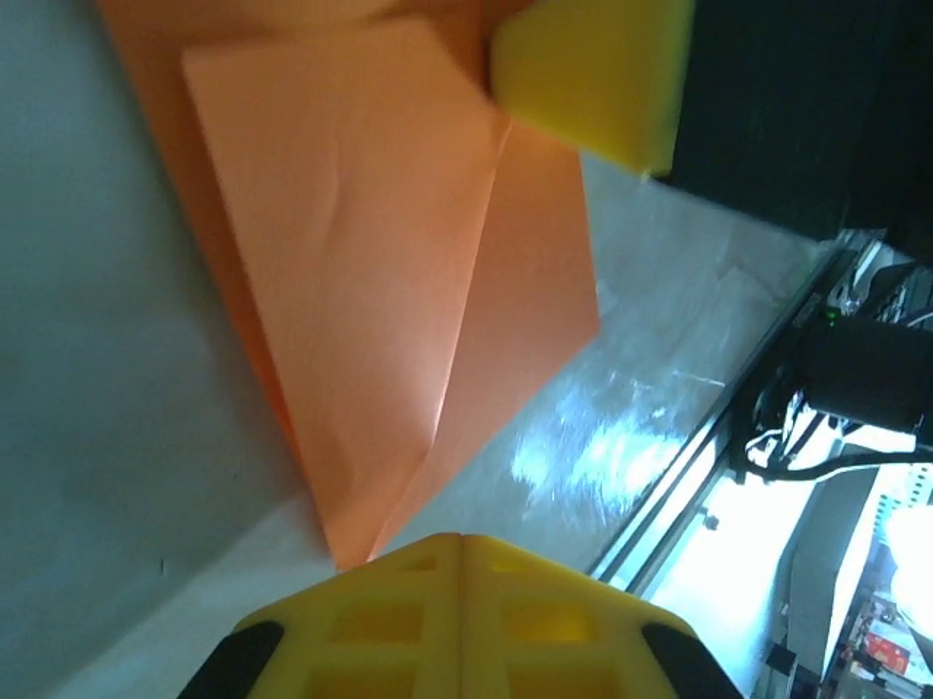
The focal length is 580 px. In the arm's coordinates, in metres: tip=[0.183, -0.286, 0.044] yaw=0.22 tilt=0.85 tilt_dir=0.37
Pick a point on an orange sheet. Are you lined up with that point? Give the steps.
Orange sheet: at (354, 137)
Spot straight below the gripper: (343, 491)
Gap right in the picture ≈ 0.007 m
Gap up in the picture ≈ 0.066 m
Picture right, in the arm's axes = (cos(yaw), sin(yaw)) = (cos(0.22), sin(0.22)) = (0.976, 0.218)
Picture up, in the arm's axes = (-sin(yaw), cos(yaw)) = (-0.218, 0.976)
Move = gap right * picture right + gap up * picture up = 0.007 * (0.976, 0.218) + 0.066 * (-0.218, 0.976) = (-0.008, 0.066) m
Goal = tip + move = (0.183, -0.286) + (-0.008, 0.066) = (0.175, -0.220) m
Distance to move = sqrt((-0.008)^2 + 0.066^2) = 0.066 m
Lined up (within 0.02 m)? 0.066 >= 0.02, so no
